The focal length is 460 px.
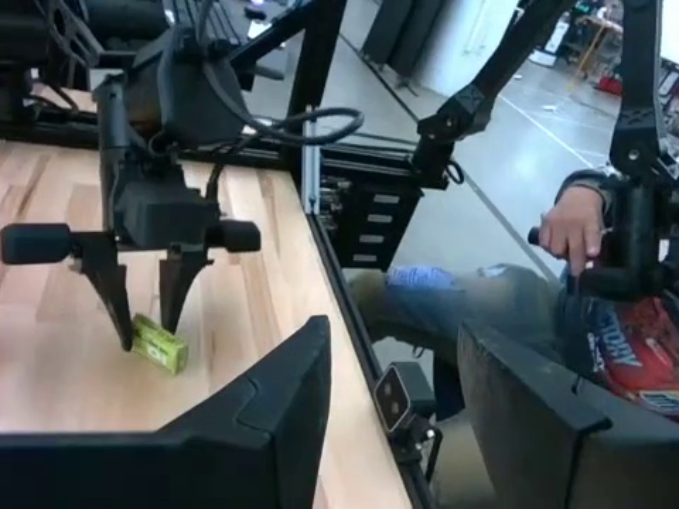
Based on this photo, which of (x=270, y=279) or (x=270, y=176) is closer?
(x=270, y=279)

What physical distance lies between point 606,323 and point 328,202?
49.5 centimetres

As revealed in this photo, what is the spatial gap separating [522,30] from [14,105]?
0.67 m

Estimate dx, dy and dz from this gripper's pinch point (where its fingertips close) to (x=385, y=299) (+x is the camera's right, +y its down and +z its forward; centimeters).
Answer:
(7.5, 6.6, 77.0)

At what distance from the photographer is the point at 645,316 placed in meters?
0.67

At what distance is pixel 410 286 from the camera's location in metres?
0.89

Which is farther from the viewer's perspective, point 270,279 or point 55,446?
point 270,279

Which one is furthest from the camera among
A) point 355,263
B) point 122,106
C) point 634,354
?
point 355,263

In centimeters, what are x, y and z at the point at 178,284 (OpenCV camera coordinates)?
(-12.8, 2.5, 37.2)

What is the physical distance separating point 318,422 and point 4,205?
1.717 feet

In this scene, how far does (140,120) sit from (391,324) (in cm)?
64.6

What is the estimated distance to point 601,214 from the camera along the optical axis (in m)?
0.48

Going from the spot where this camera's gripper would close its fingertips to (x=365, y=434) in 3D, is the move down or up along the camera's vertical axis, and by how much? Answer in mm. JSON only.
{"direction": "down", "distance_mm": 138}

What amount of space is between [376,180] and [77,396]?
1.758 feet

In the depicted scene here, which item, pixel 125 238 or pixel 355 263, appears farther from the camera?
pixel 355 263

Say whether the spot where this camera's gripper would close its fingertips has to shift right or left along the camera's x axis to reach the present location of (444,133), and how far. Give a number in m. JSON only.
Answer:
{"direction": "right", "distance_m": 0.155}

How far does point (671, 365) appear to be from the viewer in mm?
623

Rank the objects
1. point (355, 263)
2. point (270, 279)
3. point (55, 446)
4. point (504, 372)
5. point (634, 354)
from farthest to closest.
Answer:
point (355, 263)
point (634, 354)
point (270, 279)
point (504, 372)
point (55, 446)

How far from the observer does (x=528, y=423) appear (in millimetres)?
70

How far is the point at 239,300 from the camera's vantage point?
0.47 meters

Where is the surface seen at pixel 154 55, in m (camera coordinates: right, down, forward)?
(-0.122, -0.132, 0.308)

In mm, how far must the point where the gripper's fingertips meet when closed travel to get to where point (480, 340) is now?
23

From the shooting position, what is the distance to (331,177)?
2.422 ft

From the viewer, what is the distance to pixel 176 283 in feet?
1.22

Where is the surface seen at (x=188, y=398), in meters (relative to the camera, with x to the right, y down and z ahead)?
(-0.123, 0.118, 0.377)

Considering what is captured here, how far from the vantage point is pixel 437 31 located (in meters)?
3.55

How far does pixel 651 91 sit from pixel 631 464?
1.675 feet
